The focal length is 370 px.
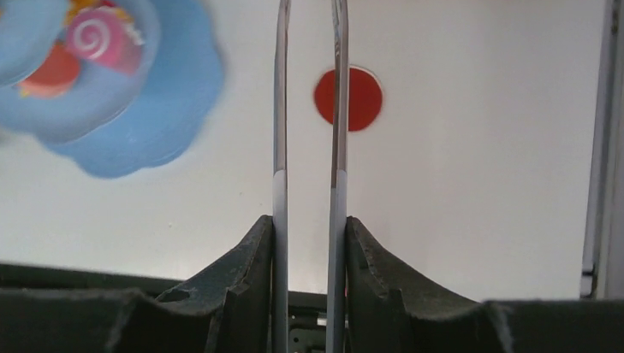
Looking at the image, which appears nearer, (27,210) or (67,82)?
(67,82)

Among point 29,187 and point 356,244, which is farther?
point 29,187

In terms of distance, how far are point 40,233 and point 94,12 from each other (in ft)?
1.03

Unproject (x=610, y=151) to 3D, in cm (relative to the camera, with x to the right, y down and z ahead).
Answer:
(36.4, -3.0, 44.2)

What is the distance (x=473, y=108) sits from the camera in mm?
443

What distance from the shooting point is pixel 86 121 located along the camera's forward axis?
1.185ft

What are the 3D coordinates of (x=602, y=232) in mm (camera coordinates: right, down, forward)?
(360, 69, 449)

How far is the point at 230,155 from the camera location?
0.47m

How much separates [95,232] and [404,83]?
438mm

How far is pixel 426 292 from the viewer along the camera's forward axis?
7.5cm

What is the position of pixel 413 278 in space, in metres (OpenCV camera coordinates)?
(0.024, 0.024, 0.085)

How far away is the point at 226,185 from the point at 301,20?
22.7 centimetres

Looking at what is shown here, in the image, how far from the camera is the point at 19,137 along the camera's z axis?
48.6 centimetres

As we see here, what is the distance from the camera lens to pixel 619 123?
44.3cm

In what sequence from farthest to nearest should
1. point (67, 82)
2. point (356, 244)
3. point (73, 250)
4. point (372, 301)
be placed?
point (73, 250)
point (67, 82)
point (356, 244)
point (372, 301)

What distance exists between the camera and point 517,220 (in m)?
0.44

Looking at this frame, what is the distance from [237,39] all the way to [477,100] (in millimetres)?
304

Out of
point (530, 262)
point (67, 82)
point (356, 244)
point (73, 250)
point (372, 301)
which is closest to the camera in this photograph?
point (372, 301)

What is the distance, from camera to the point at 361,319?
0.09 m

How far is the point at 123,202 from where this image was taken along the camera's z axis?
477 mm

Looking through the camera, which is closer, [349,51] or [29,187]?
[349,51]

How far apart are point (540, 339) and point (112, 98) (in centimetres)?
40.1

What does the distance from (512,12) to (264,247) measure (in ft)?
1.54
